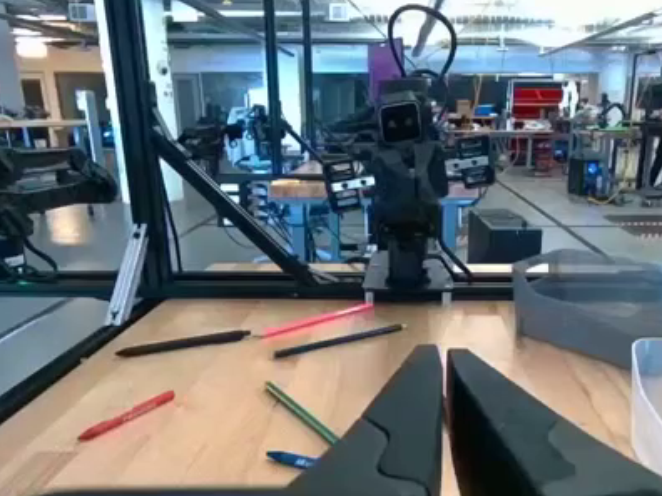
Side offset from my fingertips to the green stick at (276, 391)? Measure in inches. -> 5.0 inches to the left.
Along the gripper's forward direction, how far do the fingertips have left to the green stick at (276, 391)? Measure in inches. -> 13.7 inches along the approach axis.
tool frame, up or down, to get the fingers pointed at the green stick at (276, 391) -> You'd move down.
